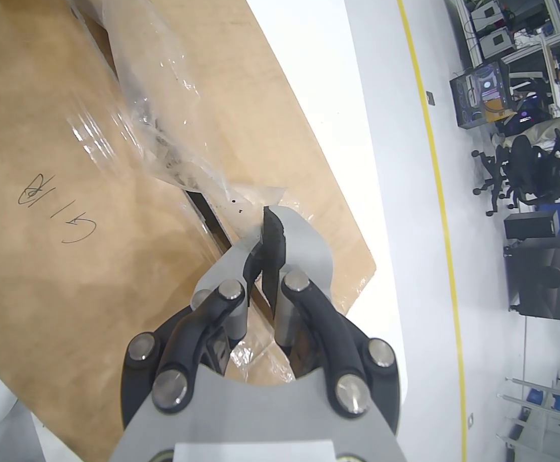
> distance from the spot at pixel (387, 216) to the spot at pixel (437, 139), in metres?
1.042
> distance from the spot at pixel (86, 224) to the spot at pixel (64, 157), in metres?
0.035
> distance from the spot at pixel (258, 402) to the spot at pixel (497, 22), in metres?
3.786
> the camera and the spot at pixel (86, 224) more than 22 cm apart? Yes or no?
no
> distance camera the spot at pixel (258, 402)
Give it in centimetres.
5.7
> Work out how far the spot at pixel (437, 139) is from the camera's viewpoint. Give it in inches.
80.9
